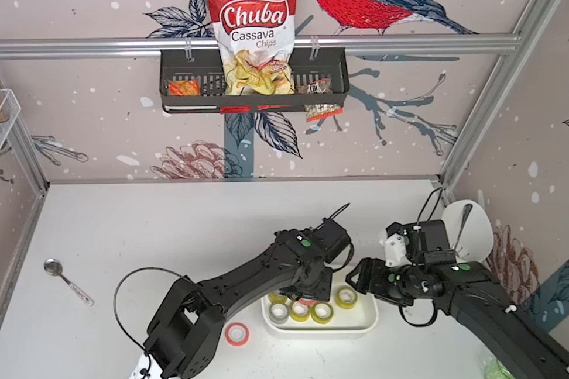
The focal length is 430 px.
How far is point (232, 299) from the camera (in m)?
0.61
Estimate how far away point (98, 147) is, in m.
1.19
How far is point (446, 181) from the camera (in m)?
1.24
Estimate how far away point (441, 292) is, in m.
0.61
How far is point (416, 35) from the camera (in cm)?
96.0
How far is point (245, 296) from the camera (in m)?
0.63
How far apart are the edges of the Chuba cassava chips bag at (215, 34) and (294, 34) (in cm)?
15.9
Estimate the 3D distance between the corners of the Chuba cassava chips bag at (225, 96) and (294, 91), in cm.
14.5
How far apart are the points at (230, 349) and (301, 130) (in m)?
0.62
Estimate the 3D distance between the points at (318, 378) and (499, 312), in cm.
43.2
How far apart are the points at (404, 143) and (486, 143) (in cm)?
19.9
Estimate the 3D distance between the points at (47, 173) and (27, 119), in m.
0.19
